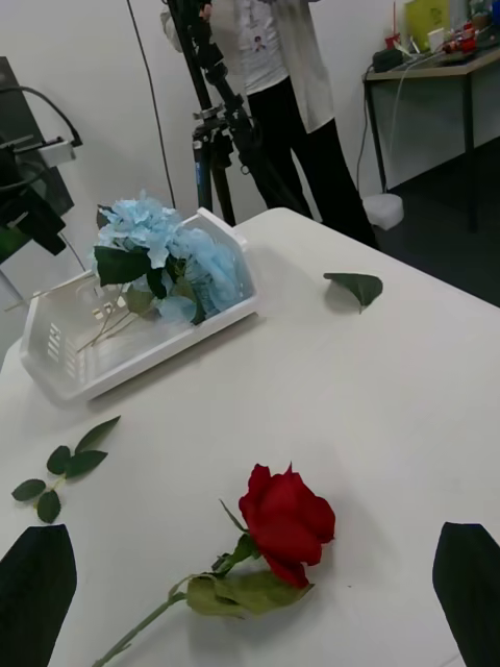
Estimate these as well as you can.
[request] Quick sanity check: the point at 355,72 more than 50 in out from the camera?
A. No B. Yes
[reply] B
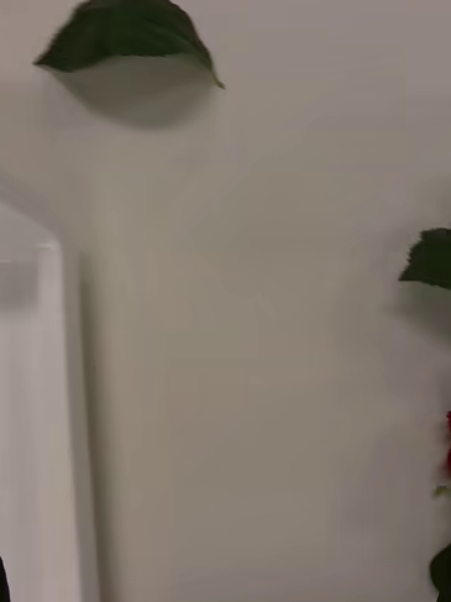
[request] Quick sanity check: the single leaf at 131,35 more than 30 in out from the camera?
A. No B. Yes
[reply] A
